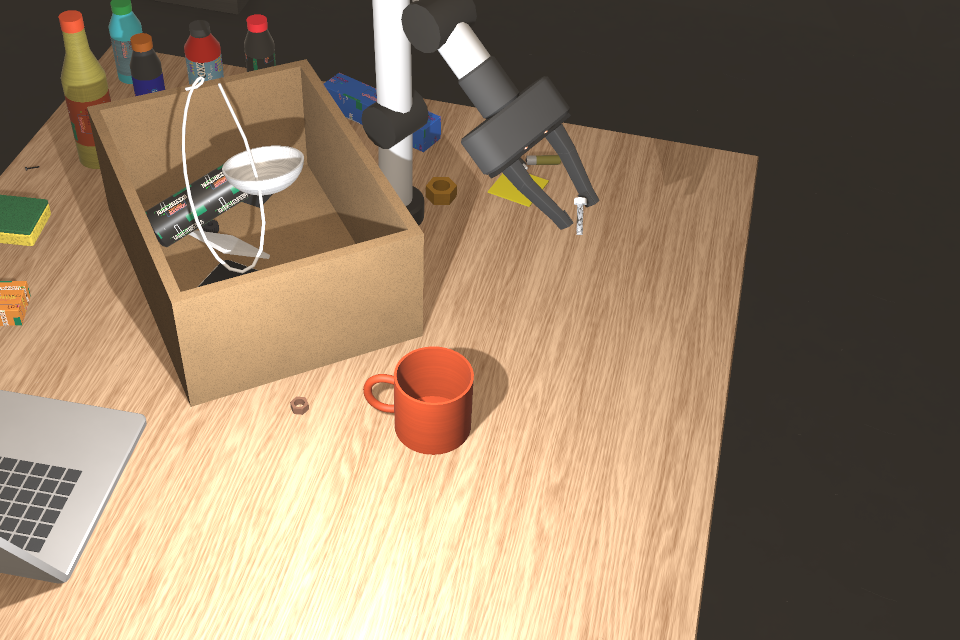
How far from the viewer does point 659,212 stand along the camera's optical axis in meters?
1.77

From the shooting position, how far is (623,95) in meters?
3.17

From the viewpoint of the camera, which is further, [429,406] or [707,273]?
[707,273]

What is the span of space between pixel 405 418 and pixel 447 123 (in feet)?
2.11

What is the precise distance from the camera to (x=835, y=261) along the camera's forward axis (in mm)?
2740

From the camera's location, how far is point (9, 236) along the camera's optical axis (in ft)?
5.42

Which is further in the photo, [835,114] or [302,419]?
[835,114]

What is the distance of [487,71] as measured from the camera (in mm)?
1429

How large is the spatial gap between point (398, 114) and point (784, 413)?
1167mm

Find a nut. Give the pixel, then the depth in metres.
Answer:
(441, 191), 1.750 metres

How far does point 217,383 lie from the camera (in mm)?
1466

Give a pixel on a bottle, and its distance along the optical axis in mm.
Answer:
[121,36], 1883 mm

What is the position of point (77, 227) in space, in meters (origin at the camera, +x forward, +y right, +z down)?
(1.695, -0.549, -0.126)

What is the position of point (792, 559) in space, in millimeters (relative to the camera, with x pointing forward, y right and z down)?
(2167, 545, 418)

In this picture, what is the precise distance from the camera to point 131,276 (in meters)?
1.63

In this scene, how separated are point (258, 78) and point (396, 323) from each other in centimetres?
40.9

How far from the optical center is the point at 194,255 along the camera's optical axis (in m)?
1.66

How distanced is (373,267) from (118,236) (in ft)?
1.43

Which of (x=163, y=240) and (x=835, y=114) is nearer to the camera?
(x=163, y=240)
